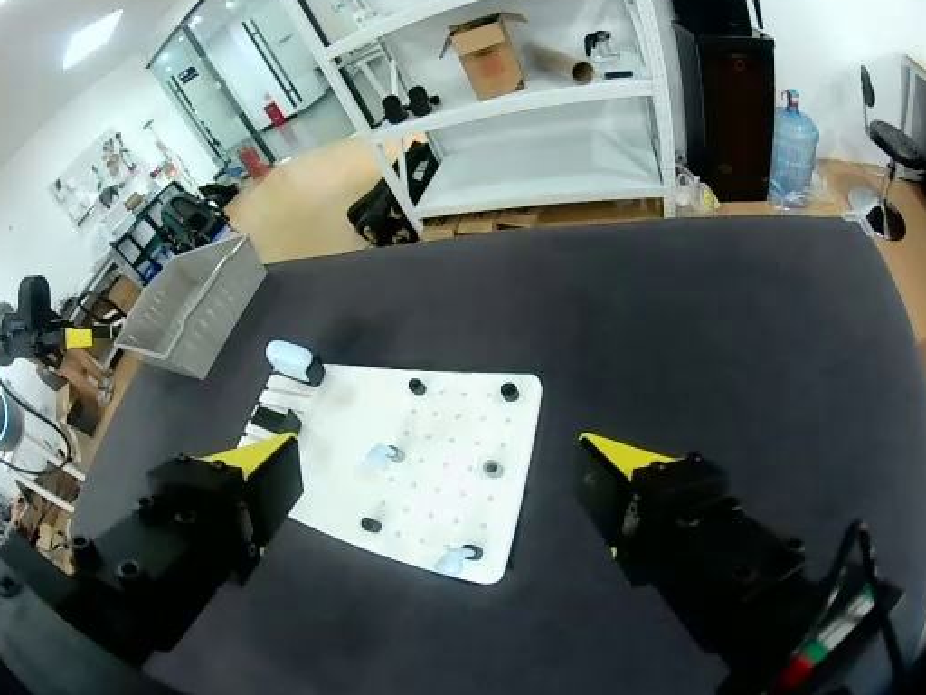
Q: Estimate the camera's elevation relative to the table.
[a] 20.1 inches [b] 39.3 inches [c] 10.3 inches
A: [c] 10.3 inches
